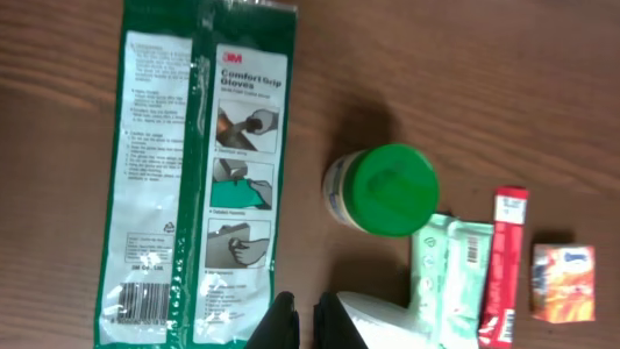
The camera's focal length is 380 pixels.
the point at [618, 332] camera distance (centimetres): 41.0
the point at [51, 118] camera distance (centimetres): 29.4
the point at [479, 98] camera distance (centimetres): 38.1
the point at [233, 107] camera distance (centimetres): 31.2
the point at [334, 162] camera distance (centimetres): 33.4
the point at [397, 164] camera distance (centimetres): 26.7
